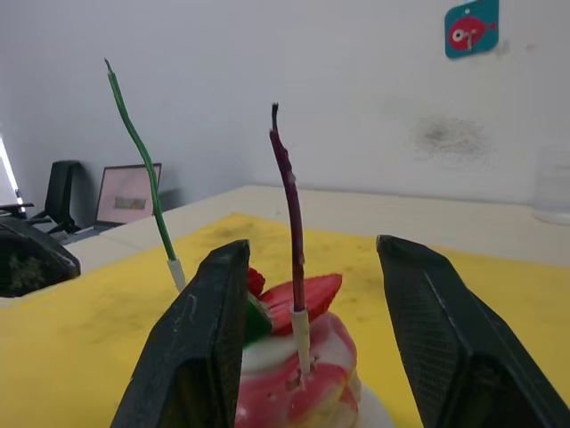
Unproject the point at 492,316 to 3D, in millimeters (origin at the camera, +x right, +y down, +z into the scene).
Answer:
(39, 18, 64)

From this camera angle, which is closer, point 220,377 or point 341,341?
point 220,377

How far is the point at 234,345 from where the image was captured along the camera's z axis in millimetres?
73

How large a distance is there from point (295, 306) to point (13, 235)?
99 mm

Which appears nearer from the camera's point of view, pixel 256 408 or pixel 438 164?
pixel 256 408

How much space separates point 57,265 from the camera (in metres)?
0.115

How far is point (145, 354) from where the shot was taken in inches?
2.38

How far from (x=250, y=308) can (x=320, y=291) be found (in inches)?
1.19

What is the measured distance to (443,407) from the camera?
0.212 ft

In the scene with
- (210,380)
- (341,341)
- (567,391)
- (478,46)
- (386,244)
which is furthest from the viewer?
(478,46)

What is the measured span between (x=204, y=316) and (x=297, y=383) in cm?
6.6

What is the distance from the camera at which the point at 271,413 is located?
4.43 inches

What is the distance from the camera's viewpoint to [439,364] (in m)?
0.065

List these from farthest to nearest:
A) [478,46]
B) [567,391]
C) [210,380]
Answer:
[478,46], [567,391], [210,380]

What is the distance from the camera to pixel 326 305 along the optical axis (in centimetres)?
13.5

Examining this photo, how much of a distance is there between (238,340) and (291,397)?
50 millimetres

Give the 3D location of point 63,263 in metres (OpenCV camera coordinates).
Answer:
(-0.075, 0.015, 0.115)

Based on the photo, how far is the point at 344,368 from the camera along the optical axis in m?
0.127

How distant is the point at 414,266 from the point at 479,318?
1.8cm

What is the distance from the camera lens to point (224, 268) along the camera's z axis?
7.7cm

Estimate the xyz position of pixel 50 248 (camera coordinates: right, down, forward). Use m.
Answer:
(-0.080, 0.010, 0.117)

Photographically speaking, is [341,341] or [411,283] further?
[341,341]
